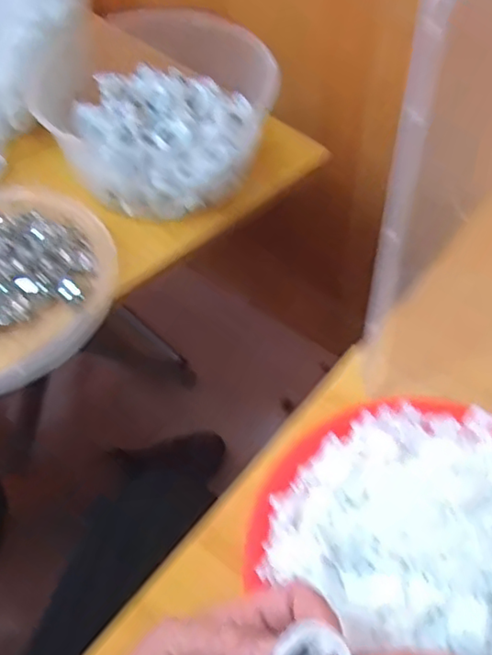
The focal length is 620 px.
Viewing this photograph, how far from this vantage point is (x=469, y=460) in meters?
0.416

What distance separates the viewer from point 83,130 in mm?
657

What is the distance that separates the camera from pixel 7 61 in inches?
26.05

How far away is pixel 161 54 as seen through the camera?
0.726m

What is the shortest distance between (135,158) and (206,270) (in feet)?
1.988

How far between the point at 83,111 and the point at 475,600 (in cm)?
56.9

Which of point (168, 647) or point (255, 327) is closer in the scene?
point (168, 647)

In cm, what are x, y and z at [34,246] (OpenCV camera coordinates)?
(-19.4, -7.4, 57.9)

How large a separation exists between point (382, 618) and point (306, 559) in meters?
0.055

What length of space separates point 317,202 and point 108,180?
26.46 inches

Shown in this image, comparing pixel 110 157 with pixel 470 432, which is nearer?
pixel 470 432

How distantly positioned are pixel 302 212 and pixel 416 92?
900 millimetres

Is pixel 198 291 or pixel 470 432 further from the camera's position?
pixel 198 291

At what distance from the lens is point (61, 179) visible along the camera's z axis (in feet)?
2.267

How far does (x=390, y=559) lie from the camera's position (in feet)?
1.234

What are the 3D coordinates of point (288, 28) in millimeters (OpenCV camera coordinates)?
(80, -558, 1174)

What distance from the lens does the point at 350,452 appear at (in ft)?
1.387

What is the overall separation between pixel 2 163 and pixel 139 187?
17.9 centimetres

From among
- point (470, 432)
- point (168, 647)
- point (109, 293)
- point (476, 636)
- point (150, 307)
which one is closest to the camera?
point (168, 647)

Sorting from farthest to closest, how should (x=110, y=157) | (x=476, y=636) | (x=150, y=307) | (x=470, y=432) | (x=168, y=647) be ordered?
(x=150, y=307)
(x=110, y=157)
(x=470, y=432)
(x=476, y=636)
(x=168, y=647)

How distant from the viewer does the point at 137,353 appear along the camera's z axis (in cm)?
98.3

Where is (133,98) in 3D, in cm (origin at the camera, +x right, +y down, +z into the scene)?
(-11.1, -22.6, 62.3)

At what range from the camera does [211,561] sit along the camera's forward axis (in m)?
0.427
